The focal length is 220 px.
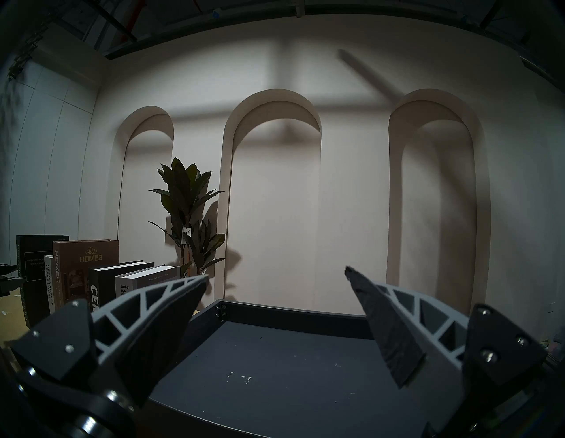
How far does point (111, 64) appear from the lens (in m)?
2.05

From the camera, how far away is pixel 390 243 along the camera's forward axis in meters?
1.63

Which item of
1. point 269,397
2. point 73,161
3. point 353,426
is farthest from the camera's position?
point 73,161

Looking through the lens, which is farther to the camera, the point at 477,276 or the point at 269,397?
the point at 477,276

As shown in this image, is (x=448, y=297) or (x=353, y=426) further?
(x=448, y=297)

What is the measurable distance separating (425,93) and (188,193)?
1988 millimetres

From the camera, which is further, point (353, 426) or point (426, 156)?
point (426, 156)

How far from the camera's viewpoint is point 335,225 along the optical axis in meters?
1.53

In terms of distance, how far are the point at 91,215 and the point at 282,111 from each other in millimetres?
2176

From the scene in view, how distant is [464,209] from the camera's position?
59.81 inches

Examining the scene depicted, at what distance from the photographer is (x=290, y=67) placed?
165.3cm

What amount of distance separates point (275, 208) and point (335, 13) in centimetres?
185.7

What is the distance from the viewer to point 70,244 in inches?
16.47

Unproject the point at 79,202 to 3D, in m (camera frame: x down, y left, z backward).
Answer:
(-0.192, 2.164, -1.997)

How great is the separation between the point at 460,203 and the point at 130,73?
135.01 inches

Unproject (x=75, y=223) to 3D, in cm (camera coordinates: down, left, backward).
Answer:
(3.7, 218.1, -196.5)

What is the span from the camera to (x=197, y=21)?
5.876ft

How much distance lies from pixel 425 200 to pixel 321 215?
85.2 cm

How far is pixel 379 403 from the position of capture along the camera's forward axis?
273 mm

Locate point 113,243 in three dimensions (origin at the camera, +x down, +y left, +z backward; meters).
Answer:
(0.064, 0.456, -0.540)

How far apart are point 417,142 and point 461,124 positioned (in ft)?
1.52

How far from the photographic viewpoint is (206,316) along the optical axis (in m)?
0.48

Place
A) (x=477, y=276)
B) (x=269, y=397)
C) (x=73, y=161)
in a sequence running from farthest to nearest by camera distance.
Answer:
(x=73, y=161) → (x=477, y=276) → (x=269, y=397)
